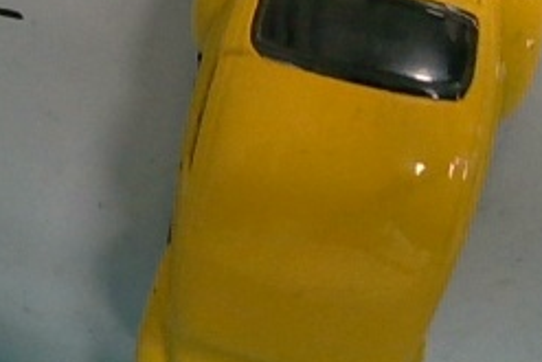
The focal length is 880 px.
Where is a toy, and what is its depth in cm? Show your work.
Pixel: (371, 5)
Endpoints: (195, 90), (479, 187)
Apparent span = √((479 − 195)² + (187 − 90)²) = 300 px
Physical span ≈ 3.6 cm
Depth = focal length × physical span ÷ apparent span = 880 × 3.6 ÷ 300 = 10.6 cm
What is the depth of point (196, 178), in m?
0.11
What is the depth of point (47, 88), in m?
0.15
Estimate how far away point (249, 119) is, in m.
0.10
